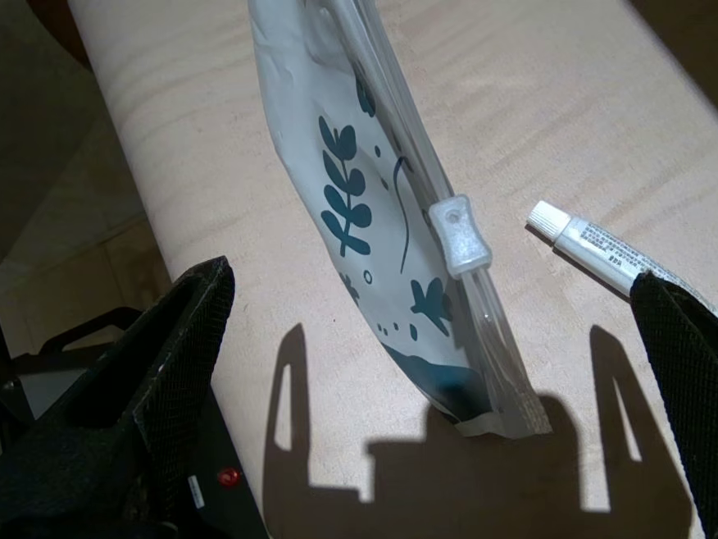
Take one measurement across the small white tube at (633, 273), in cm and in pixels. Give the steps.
Physical span ≈ 1.6 cm
Endpoints: (619, 295), (645, 255)
Span in pixels = √((645 − 619)² + (295 − 255)²) = 48 px
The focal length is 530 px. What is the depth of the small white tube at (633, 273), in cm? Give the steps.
Depth = focal length × physical span / span in pixels = 530 × 1.6 / 48 = 17.7 cm
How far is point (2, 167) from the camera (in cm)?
122.6
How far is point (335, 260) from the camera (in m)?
0.188
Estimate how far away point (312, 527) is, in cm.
17.6
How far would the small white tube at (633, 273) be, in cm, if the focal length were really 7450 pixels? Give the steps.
Depth = focal length × physical span / span in pixels = 7450 × 1.6 / 48 = 248.3 cm
